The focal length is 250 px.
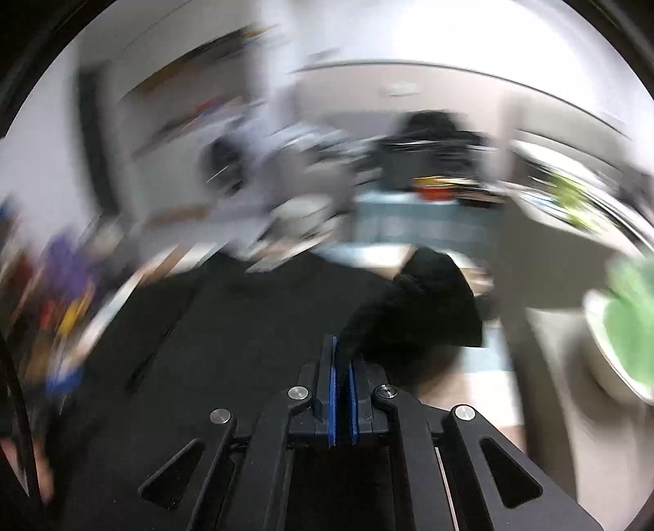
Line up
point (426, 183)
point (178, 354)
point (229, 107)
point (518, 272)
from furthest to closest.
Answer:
point (229, 107) > point (426, 183) > point (518, 272) > point (178, 354)

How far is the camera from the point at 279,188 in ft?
5.78

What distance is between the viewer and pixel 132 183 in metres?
2.23

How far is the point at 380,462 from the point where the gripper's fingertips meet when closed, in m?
0.13

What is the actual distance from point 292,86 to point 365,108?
2.378 feet

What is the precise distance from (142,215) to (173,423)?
3.42m

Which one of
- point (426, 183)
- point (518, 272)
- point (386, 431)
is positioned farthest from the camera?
point (426, 183)

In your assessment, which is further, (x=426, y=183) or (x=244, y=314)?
(x=426, y=183)

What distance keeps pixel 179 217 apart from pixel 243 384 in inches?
103.63

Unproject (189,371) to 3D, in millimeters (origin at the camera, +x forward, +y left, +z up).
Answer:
(252, 175, -109)

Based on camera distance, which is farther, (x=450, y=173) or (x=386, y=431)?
(x=450, y=173)

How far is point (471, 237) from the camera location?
911 millimetres

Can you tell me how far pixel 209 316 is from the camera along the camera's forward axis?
32.5 centimetres

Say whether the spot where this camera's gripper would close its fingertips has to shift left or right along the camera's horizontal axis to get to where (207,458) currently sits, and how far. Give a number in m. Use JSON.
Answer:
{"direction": "left", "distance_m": 0.036}

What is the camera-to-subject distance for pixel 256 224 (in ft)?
5.96

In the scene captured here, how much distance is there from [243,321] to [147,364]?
15.6 centimetres

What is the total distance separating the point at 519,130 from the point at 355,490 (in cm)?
306.2

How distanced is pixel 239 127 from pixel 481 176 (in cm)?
185.8

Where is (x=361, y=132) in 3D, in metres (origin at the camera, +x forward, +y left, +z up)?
(2.056, -0.241, 1.381)

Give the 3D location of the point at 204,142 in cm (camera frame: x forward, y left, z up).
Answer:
(189.2, 124.4, 131.6)

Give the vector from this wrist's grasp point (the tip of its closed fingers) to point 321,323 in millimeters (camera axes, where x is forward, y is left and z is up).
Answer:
(173, 19, -15)

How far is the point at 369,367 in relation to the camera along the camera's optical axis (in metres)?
0.10

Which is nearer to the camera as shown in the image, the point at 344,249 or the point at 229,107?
the point at 344,249

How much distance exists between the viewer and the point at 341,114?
6.564 ft

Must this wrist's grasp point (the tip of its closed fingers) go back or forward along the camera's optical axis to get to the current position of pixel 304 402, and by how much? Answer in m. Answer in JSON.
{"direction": "back", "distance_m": 0.053}

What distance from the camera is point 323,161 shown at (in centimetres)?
168.3

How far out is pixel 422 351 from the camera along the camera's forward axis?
261 mm
